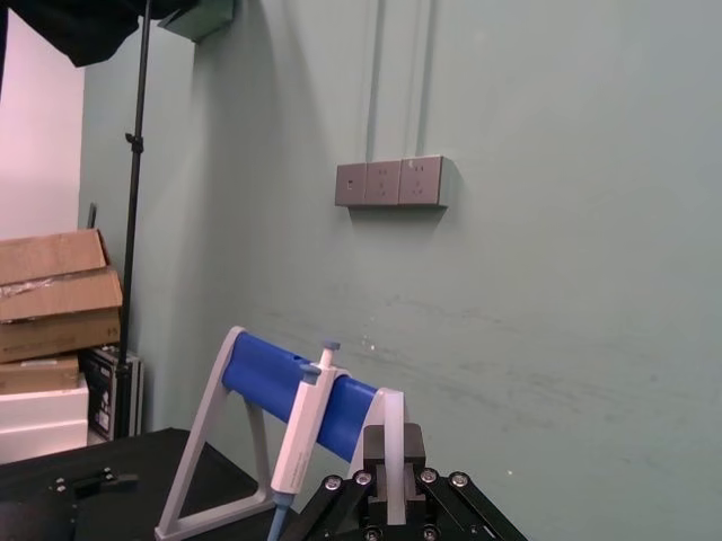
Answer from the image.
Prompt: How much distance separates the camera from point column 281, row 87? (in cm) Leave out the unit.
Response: 113.6

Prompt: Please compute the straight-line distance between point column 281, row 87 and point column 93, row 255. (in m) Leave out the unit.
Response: 1.049

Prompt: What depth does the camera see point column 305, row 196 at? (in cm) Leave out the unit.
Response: 106.2

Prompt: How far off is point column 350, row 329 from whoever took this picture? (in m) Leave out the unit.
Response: 0.956

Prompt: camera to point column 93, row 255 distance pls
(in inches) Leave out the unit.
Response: 65.5

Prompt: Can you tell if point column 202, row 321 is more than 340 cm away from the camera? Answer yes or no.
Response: no

